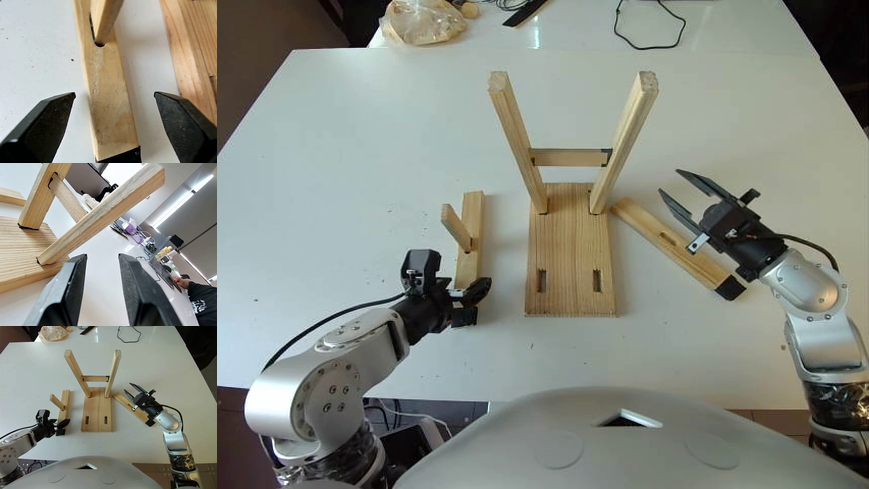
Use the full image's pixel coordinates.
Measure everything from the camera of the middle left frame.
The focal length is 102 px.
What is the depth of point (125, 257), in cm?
8.6
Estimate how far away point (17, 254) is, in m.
0.156
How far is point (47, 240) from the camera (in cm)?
21.9
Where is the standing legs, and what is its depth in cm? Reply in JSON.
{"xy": [98, 210], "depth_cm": 12.6}
